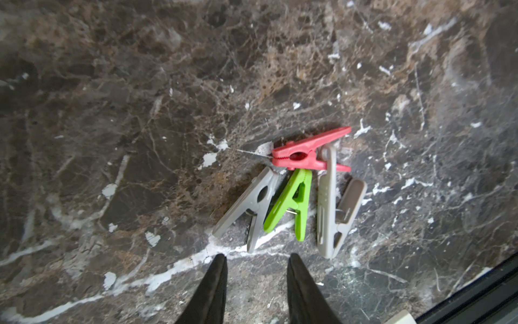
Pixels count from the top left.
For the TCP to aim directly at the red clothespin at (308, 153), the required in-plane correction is three centimetres right and four centimetres up.
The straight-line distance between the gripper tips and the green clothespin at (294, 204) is five centimetres.
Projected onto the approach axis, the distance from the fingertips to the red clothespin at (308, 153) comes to four centimetres.
